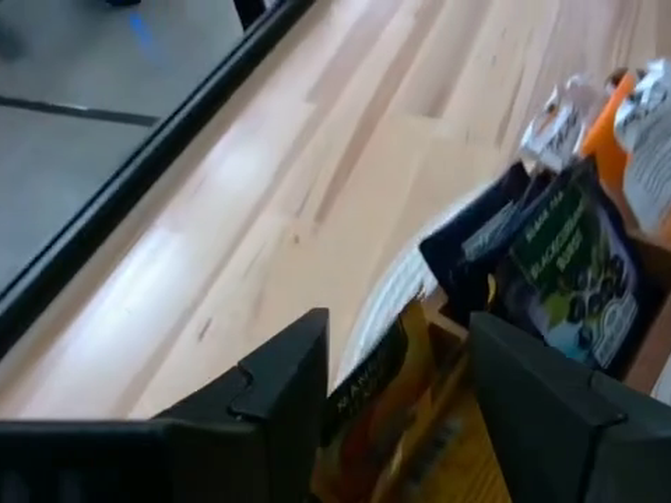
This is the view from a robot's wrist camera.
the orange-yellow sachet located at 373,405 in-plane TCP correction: left by 0.9 centimeters, down by 4.2 centimeters
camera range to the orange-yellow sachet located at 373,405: 15.0 centimeters
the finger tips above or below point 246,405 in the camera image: above
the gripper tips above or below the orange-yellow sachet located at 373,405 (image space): above
